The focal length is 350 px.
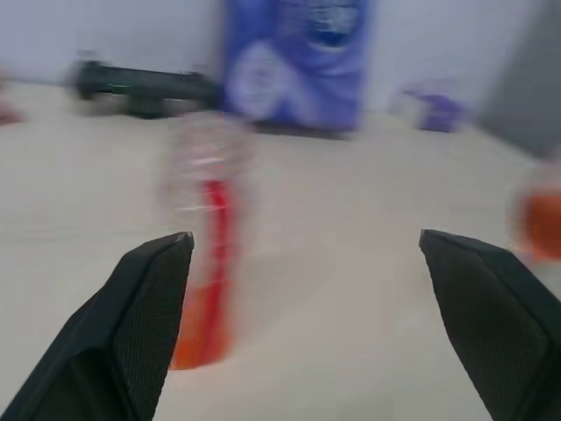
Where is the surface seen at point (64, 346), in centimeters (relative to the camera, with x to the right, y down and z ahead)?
(-3.7, 2.3, 5.9)

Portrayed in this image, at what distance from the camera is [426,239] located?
10.1 cm

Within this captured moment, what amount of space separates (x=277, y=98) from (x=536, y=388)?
0.502 metres

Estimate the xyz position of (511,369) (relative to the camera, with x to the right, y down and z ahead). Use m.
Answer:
(0.044, 0.030, 0.066)

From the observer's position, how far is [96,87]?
472 millimetres

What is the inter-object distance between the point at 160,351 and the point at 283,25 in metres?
0.516

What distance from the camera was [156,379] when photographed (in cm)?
7.4

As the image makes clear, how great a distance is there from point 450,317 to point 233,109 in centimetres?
50.6

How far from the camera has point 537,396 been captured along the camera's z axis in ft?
0.200

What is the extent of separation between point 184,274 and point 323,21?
523mm

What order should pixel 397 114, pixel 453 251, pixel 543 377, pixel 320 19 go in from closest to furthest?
pixel 543 377 → pixel 453 251 → pixel 320 19 → pixel 397 114

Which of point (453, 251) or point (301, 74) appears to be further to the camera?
point (301, 74)

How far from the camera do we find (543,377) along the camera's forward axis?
0.060 metres

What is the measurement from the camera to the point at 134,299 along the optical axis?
0.217 feet

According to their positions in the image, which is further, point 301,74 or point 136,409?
point 301,74

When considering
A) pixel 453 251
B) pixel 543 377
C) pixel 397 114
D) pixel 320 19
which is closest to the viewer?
pixel 543 377

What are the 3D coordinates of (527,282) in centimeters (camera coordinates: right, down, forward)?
(4.8, 1.4, 6.7)

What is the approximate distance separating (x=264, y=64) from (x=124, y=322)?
1.633 feet

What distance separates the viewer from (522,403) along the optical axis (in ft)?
0.208

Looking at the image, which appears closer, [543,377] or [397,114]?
[543,377]

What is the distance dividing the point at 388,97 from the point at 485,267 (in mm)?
782

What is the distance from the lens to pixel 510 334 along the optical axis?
6.6cm

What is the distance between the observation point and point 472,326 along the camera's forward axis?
77 mm
